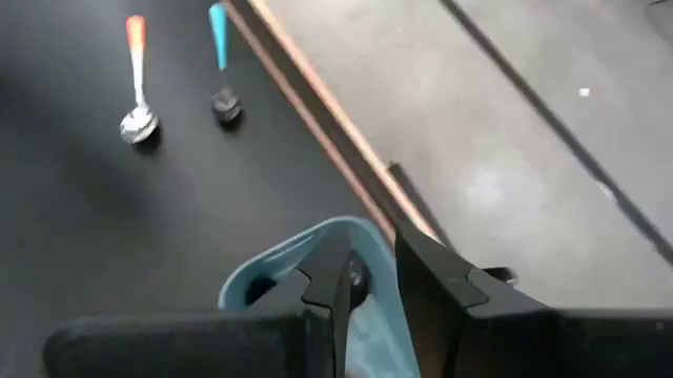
To aim at the blue tray near (380, 348), where should the TCP go, across and up or down? Measure in inches. Digits only. Count right and up as positive.
[1.4, -8.7]
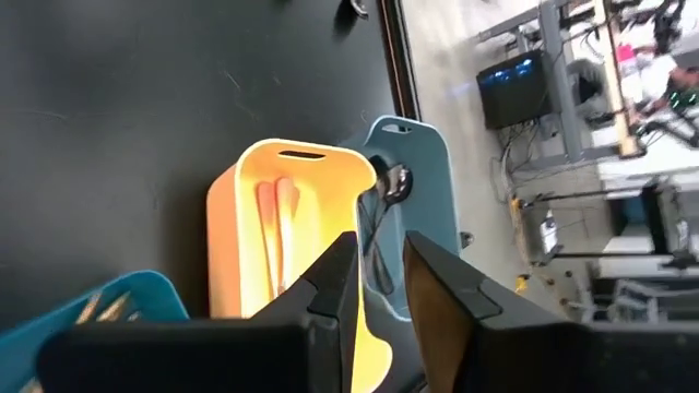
To aim at the blue tray near (154, 296), where should the TCP go, across and up or down? Measure in inches. Digits only. Positive means right and up.
[-5.3, -3.3]
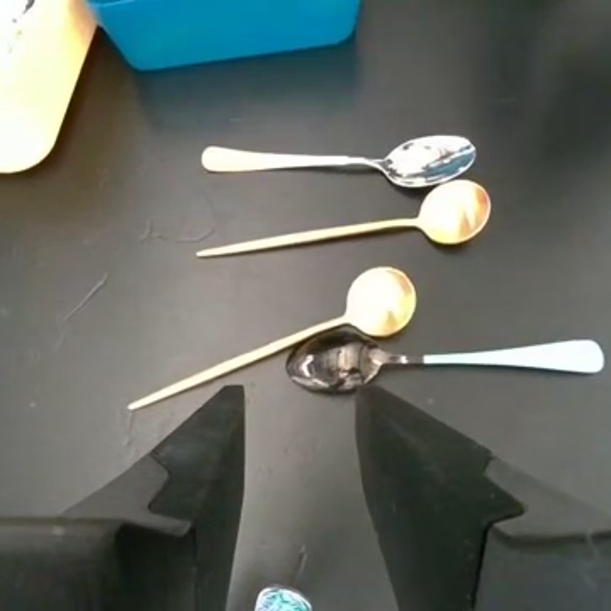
To aim at the silver spoon near (430, 160), where should the TCP go, across and up or down? Measure in inches. Digits only. Count right and up as positive.
[3.9, 1.1]
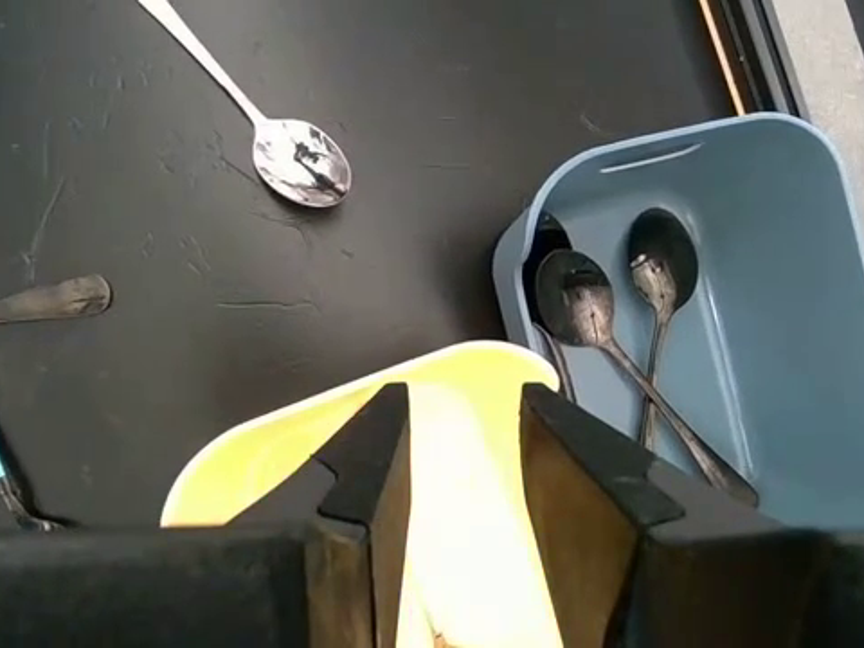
To aim at the yellow tray near (474, 593), where should the TCP go, across and up or down? Measure in inches. Digits only. Positive means right and up.
[0.8, -6.3]
